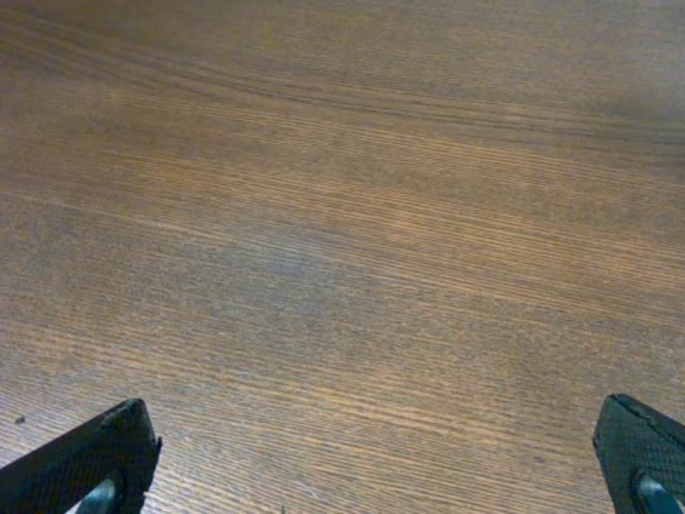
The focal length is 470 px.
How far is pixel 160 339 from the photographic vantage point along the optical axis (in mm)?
242

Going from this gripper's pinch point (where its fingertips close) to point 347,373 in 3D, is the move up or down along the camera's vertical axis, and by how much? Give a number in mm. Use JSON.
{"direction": "down", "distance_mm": 21}

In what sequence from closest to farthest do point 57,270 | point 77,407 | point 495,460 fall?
point 495,460, point 77,407, point 57,270

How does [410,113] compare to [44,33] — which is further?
[44,33]

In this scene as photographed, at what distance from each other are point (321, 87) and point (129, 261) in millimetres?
162

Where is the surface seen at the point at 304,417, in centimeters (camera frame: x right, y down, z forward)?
(-1.7, 7.4, 21.5)

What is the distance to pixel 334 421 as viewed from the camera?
21.2 centimetres

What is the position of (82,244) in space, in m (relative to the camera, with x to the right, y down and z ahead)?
(-0.148, -0.007, 0.276)

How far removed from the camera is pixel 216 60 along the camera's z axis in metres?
0.336

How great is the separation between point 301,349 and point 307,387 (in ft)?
0.063

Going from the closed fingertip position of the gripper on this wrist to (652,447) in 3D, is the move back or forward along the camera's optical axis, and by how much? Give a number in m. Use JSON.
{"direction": "back", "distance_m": 0.022}

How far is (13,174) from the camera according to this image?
12.14 inches

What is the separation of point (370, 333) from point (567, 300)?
0.100m

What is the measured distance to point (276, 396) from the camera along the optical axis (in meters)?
0.221

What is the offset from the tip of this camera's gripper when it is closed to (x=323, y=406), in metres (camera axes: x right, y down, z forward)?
(-0.016, 0.035, 0.121)

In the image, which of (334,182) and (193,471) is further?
(334,182)

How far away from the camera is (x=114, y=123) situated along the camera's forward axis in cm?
31.9

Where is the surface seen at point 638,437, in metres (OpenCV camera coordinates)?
(0.052, 0.032, 0.077)

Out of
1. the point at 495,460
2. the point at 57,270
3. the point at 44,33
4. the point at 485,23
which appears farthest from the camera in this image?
the point at 44,33

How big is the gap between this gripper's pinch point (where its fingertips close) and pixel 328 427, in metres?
0.125

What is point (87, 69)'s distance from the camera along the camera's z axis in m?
0.348

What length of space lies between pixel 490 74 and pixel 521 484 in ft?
0.800

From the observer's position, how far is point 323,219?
0.263 m

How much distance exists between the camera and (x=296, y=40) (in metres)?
0.336

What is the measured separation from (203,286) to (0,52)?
0.274 metres

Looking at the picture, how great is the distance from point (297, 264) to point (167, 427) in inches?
3.90

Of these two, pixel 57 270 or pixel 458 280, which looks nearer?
pixel 458 280
